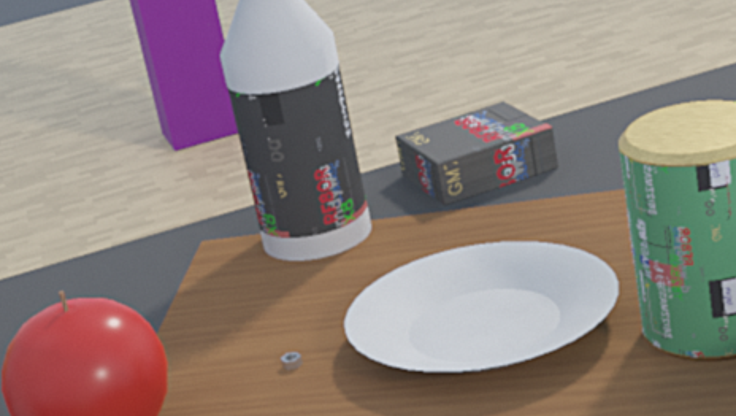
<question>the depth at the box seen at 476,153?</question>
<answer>103.3 cm.</answer>
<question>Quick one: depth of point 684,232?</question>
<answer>76.9 cm.</answer>
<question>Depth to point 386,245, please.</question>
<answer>99.6 cm.</answer>
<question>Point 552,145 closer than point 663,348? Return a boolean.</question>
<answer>False</answer>
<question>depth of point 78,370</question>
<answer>78.1 cm.</answer>
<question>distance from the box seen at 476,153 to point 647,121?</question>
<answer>24.2 cm.</answer>
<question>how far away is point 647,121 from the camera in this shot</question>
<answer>80.2 cm.</answer>
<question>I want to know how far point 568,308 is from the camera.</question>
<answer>86.1 cm.</answer>
